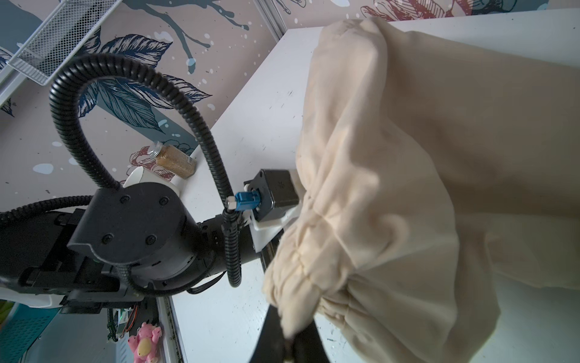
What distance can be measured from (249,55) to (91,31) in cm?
40.7

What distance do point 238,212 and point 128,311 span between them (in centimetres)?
49.9

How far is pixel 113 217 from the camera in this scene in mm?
139

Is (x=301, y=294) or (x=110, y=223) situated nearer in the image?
(x=301, y=294)

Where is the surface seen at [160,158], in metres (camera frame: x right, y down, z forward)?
(-0.332, -0.047, 0.527)

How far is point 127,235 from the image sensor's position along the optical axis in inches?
5.31

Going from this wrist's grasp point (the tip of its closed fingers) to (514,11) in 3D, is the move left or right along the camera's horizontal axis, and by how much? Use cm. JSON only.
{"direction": "right", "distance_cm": 34.3}

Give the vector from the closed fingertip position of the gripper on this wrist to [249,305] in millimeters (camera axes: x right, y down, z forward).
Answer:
(-60, 134, 221)

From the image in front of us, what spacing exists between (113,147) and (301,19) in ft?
2.182

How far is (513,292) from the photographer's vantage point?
183mm

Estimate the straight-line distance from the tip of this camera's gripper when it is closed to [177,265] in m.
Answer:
0.111

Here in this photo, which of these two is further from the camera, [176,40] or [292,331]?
[176,40]

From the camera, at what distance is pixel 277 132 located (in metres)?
0.467

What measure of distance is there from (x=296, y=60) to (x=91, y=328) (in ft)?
2.711

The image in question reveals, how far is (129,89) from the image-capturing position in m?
0.561

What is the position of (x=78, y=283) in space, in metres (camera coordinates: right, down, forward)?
(-0.175, 0.082, 0.168)

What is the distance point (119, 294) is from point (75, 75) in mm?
176

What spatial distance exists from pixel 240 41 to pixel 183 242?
70.4cm

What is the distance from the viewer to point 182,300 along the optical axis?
39.2 centimetres

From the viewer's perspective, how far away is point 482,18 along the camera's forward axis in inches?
12.62

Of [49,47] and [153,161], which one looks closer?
[49,47]

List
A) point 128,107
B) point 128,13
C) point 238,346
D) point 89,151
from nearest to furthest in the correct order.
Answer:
1. point 89,151
2. point 238,346
3. point 128,13
4. point 128,107

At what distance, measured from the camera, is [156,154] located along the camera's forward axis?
51.9cm

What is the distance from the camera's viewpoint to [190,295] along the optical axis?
38.7cm

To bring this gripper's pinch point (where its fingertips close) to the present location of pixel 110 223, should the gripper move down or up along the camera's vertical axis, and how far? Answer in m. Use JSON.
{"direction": "up", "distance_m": 0.022}

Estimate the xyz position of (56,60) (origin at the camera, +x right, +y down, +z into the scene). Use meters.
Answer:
(-0.496, -0.234, 0.433)

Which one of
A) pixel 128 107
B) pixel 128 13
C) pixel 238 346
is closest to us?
pixel 238 346
